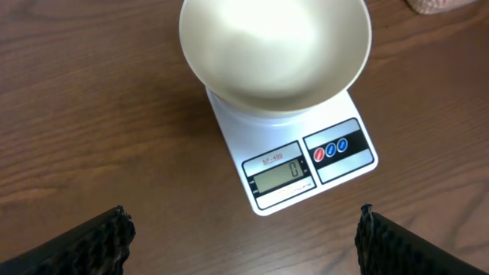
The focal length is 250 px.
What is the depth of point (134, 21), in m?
0.330
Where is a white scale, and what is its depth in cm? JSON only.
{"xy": [301, 153], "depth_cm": 27.2}
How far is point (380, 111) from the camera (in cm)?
30.6
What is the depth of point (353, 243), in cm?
26.7
